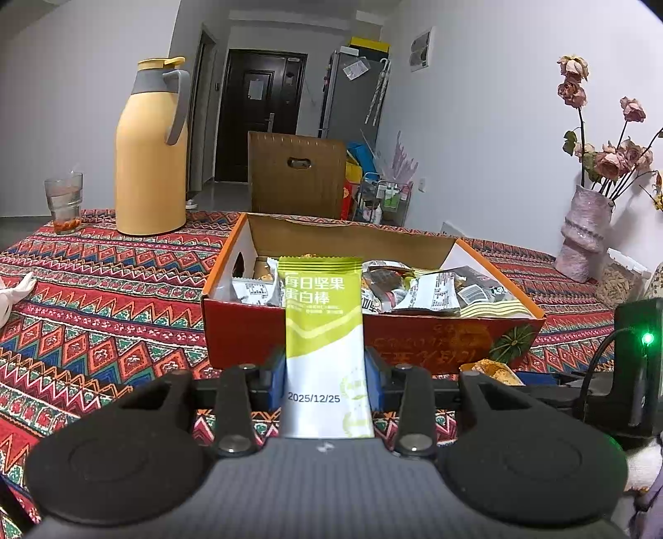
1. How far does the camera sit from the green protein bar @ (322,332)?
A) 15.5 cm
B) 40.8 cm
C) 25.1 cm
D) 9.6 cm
A) 15.5 cm
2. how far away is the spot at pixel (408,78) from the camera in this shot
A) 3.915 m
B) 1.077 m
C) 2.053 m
C) 2.053 m
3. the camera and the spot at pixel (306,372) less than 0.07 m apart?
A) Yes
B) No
B) No
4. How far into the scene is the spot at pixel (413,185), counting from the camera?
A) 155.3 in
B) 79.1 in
B) 79.1 in
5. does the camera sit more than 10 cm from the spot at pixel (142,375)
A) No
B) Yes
B) Yes
